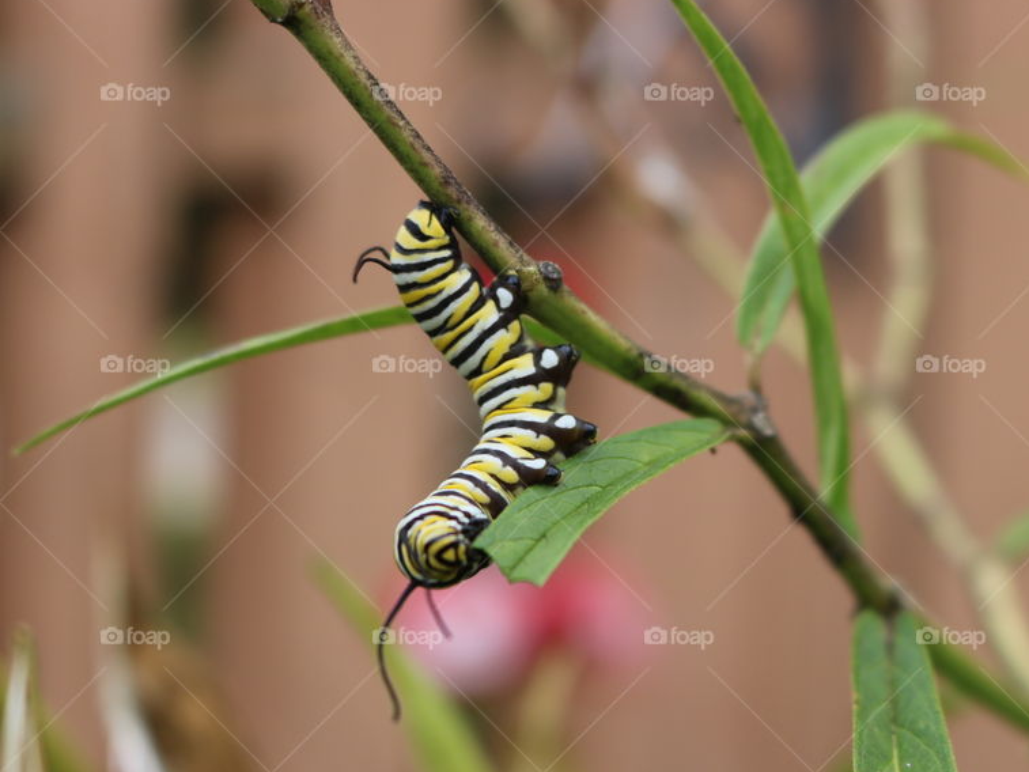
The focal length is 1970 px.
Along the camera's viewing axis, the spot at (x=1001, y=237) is 385 millimeters out.
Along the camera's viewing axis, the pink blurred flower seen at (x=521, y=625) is 332 millimeters out.
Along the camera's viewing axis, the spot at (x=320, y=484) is 408 millimeters out.
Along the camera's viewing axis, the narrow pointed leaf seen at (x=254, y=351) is 165 millimeters out.
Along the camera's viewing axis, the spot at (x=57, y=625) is 420 millimeters out.
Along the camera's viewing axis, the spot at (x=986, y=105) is 382 millimeters out.
